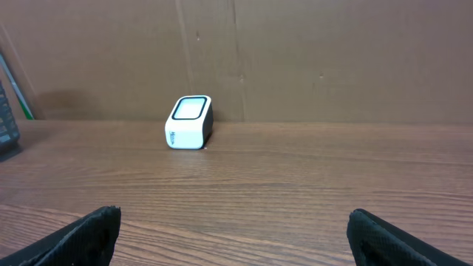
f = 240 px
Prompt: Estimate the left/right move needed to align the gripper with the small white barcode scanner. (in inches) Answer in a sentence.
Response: The lateral shift required before the jaws line up with the small white barcode scanner is 4.0 inches left.

